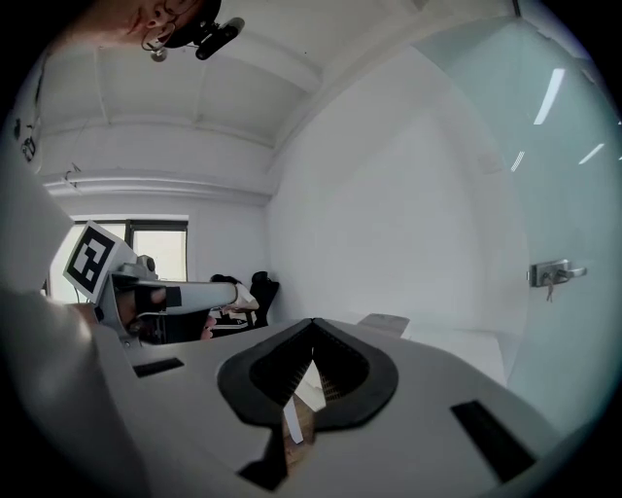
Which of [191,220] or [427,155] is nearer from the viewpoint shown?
[427,155]

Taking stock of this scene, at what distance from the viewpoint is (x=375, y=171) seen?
2.476 feet

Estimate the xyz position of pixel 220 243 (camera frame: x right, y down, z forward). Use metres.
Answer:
(-1.177, -0.055, 1.666)

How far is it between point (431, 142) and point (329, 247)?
0.88 m

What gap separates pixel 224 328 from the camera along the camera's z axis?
115.4 centimetres

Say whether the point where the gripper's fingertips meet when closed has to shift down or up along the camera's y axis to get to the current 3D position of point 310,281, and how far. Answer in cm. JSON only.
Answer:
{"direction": "down", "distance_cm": 23.6}

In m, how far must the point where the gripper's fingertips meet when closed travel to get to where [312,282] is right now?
1.13

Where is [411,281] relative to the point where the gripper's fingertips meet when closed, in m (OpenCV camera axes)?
(0.480, 0.109, 0.517)

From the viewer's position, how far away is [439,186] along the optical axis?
19.96 inches

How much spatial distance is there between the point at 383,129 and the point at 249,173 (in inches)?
71.40

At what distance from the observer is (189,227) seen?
1469mm

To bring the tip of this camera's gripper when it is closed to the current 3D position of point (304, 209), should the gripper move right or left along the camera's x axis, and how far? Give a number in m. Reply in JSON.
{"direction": "left", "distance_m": 0.073}

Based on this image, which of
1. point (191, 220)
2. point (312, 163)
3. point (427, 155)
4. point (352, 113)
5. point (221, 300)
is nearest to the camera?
point (221, 300)

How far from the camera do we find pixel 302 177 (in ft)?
4.30

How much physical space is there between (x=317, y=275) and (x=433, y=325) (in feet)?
2.79

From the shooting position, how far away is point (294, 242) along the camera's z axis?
1422mm

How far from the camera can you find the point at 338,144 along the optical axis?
958mm

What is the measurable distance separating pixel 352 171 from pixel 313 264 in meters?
0.76

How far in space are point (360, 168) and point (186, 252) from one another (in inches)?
83.50

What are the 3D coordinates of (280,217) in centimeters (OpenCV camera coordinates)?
(-38.5, -35.5, 165.5)

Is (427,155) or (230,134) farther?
(230,134)

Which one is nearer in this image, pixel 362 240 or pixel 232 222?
pixel 362 240

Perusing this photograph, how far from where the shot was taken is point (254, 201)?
189.9cm

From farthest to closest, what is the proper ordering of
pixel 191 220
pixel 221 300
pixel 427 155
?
pixel 191 220, pixel 427 155, pixel 221 300

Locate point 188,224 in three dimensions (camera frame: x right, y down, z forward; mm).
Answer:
(-1550, -295, 1476)

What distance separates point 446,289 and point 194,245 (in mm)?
2253

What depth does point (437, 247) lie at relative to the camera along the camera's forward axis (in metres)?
0.53
